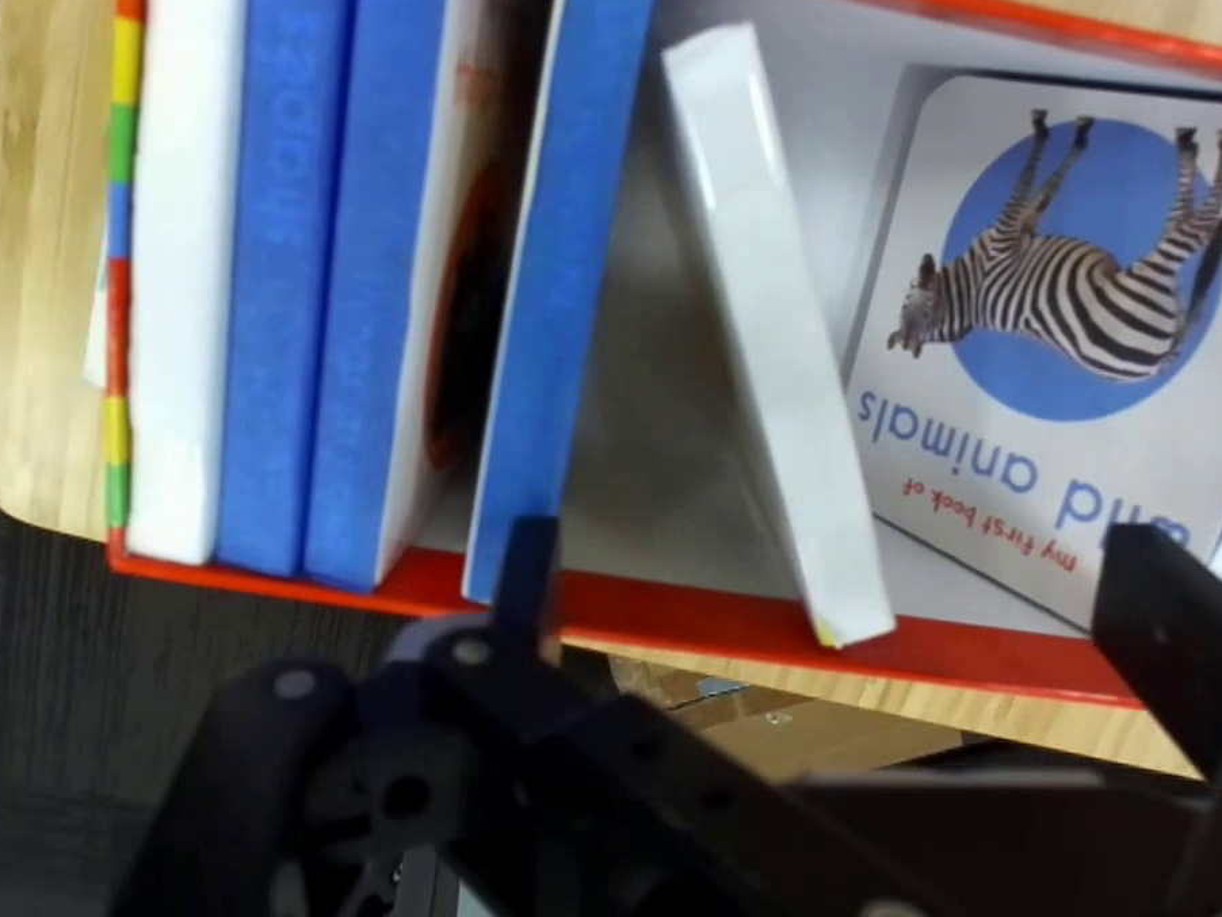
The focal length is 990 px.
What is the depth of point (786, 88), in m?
0.22
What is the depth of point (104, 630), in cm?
113.9
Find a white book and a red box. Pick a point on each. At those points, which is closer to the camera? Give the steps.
White book: at (787, 347), depth: about 15.0 cm
Red box: at (977, 650), depth: about 18.0 cm
Compare the depths: 15.0 < 18.0
Closer to the camera: white book
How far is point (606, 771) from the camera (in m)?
0.09
